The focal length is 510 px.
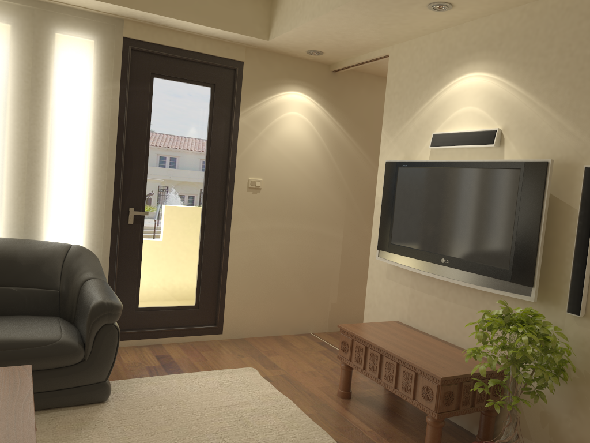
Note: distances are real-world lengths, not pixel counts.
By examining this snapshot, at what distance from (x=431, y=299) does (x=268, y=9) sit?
2.63m

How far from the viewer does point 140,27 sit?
399 centimetres

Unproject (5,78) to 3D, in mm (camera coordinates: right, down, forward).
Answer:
(-2039, -1009, 3599)

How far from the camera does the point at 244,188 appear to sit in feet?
15.0

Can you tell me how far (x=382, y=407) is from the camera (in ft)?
11.3

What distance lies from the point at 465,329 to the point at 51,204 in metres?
3.07

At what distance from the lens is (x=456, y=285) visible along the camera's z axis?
11.0ft

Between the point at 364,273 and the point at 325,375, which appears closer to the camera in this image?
the point at 325,375

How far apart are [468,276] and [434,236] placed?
37 centimetres

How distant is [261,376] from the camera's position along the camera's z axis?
3.81 m

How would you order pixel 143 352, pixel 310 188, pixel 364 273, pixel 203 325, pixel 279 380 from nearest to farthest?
pixel 279 380
pixel 143 352
pixel 203 325
pixel 310 188
pixel 364 273

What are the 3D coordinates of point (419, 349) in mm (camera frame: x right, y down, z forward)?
(772, 793, 3162)

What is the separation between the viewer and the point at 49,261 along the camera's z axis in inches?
139

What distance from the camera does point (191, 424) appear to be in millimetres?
2976

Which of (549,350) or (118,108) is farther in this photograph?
(118,108)

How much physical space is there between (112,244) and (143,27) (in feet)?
5.65

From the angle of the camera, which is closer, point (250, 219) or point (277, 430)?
point (277, 430)

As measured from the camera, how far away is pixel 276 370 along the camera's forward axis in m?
3.97

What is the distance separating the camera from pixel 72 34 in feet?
12.4

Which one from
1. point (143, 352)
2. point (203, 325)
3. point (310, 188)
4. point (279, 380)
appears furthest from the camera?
point (310, 188)

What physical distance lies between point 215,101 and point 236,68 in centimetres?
34

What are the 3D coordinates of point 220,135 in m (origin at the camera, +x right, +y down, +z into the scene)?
(-0.65, -0.75, 4.43)

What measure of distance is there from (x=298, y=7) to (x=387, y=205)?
5.27 feet
